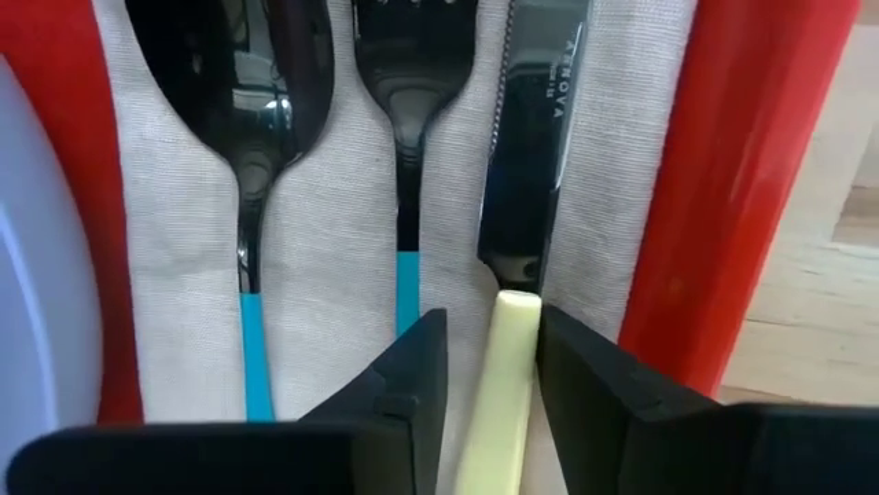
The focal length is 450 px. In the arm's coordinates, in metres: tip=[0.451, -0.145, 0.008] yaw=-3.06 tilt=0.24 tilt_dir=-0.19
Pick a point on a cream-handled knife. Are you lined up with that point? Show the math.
Cream-handled knife: pixel (529, 164)
Going straight down, the gripper lands at: (492, 323)
Error right in the picture ≈ 0.007 m
Error up in the picture ≈ 0.039 m
Picture right, in the arm's axes = (cos(yaw), sin(yaw)) = (cos(-3.06), sin(-3.06)) = (-0.997, -0.082)
Picture up, in the arm's axes = (-sin(yaw), cos(yaw)) = (0.082, -0.997)
Move = error right * picture right + error up * picture up = 0.007 * (-0.997, -0.082) + 0.039 * (0.082, -0.997) = (-0.004, -0.039) m
Target = tip + move = (0.451, -0.145) + (-0.004, -0.039) = (0.447, -0.184) m
Distance to move = sqrt((-0.004)^2 + (-0.039)^2) = 0.039 m
Lined up (within 0.02 m)? 0.039 >= 0.02, so no
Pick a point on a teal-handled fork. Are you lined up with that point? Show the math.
Teal-handled fork: pixel (405, 124)
Going straight down, the gripper lands at: (492, 323)
Error right in the picture ≈ -0.018 m
Error up in the picture ≈ 0.047 m
Picture right, in the arm's axes = (cos(yaw), sin(yaw)) = (cos(-3.06), sin(-3.06)) = (-0.997, -0.082)
Picture up, in the arm's axes = (-sin(yaw), cos(yaw)) = (0.082, -0.997)
Move = error right * picture right + error up * picture up = -0.018 * (-0.997, -0.082) + 0.047 * (0.082, -0.997) = (0.022, -0.045) m
Target = tip + move = (0.451, -0.145) + (0.022, -0.045) = (0.473, -0.190) m
Distance to move = sqrt(0.022^2 + (-0.045)^2) = 0.050 m
Lined up (within 0.02 m)? 0.050 >= 0.02, so no
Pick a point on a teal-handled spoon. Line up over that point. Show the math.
Teal-handled spoon: pixel (250, 151)
Going straight down, the gripper lands at: (492, 323)
Error right in the picture ≈ -0.053 m
Error up in the picture ≈ 0.040 m
Picture right, in the arm's axes = (cos(yaw), sin(yaw)) = (cos(-3.06), sin(-3.06)) = (-0.997, -0.082)
Picture up, in the arm's axes = (-sin(yaw), cos(yaw)) = (0.082, -0.997)
Move = error right * picture right + error up * picture up = -0.053 * (-0.997, -0.082) + 0.040 * (0.082, -0.997) = (0.056, -0.036) m
Target = tip + move = (0.451, -0.145) + (0.056, -0.036) = (0.507, -0.181) m
Distance to move = sqrt(0.056^2 + (-0.036)^2) = 0.067 m
Lined up before the move (within 0.02 m)? 0.067 >= 0.02, so no
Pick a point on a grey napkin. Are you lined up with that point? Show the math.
Grey napkin: pixel (180, 275)
Going straight down, the gripper lands at: (492, 323)
Error right in the picture ≈ -0.076 m
Error up in the picture ≈ 0.010 m
Picture right, in the arm's axes = (cos(yaw), sin(yaw)) = (cos(-3.06), sin(-3.06)) = (-0.997, -0.082)
Picture up, in the arm's axes = (-sin(yaw), cos(yaw)) = (0.082, -0.997)
Move = error right * picture right + error up * picture up = -0.076 * (-0.997, -0.082) + 0.010 * (0.082, -0.997) = (0.077, -0.004) m
Target = tip + move = (0.451, -0.145) + (0.077, -0.004) = (0.528, -0.149) m
Distance to move = sqrt(0.077^2 + (-0.004)^2) = 0.077 m
Lined up (within 0.02 m)? 0.077 >= 0.02, so no
